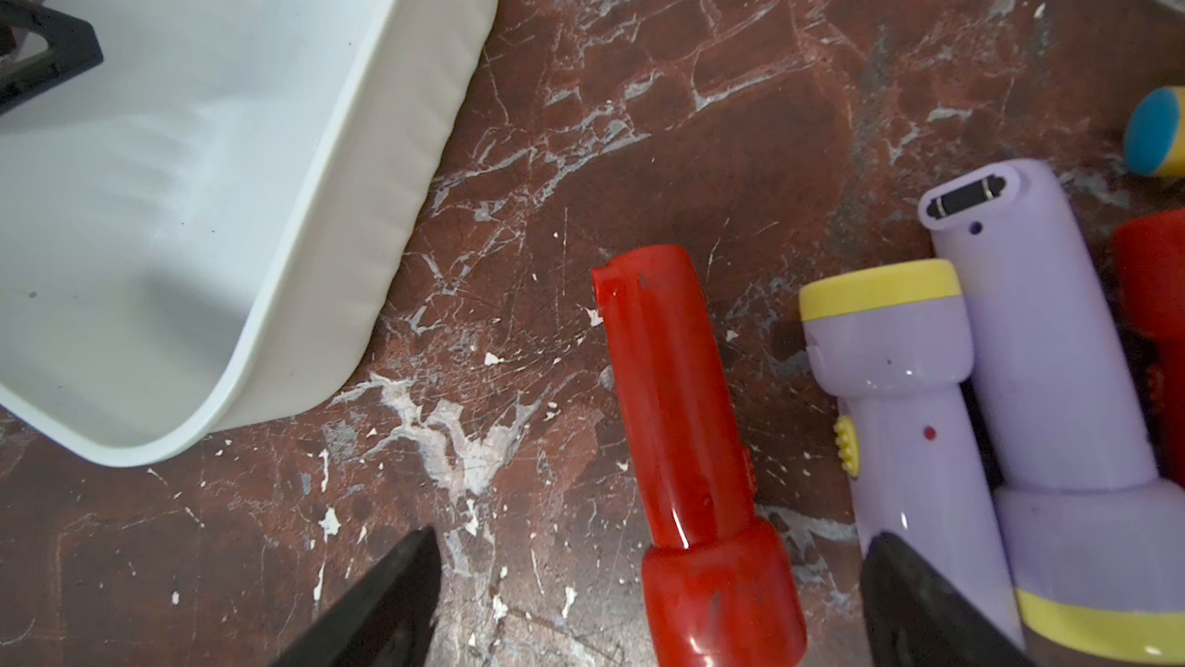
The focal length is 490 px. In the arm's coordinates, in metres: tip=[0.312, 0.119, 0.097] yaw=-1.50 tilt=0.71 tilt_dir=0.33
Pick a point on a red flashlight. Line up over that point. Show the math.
Red flashlight: at (681, 437)
Going straight down, the gripper lands at: (688, 493)
Offset right in the image ≈ -0.002 m
Offset up in the image ≈ 0.015 m
Image right, in the arm's axes = (cos(yaw), sin(yaw)) = (cos(-1.50), sin(-1.50)) = (0.071, -0.997)
Image up, in the arm's axes = (-sin(yaw), cos(yaw)) = (0.997, 0.071)
Move = offset right × image right + offset up × image up = -0.002 × (0.071, -0.997) + 0.015 × (0.997, 0.071) = (0.015, 0.003) m
New position = tip + move = (0.312, 0.119) + (0.015, 0.003) = (0.327, 0.122) m
Distance to move = √(0.015² + 0.003²) = 0.015 m
Lined up already (within 0.02 m)? 0.015 < 0.02, so yes
